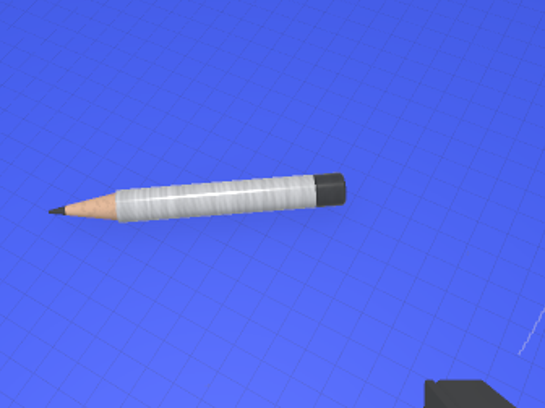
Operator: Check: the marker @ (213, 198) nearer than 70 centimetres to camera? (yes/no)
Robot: Yes.
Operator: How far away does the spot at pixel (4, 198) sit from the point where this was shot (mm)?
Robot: 363 millimetres.
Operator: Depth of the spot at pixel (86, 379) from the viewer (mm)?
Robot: 315 millimetres.
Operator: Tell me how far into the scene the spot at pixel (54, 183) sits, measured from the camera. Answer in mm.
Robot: 369 millimetres.
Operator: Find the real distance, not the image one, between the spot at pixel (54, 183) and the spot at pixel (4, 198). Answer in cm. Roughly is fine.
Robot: 3 centimetres.
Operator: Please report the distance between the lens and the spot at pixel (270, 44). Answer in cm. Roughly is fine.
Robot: 42 centimetres.
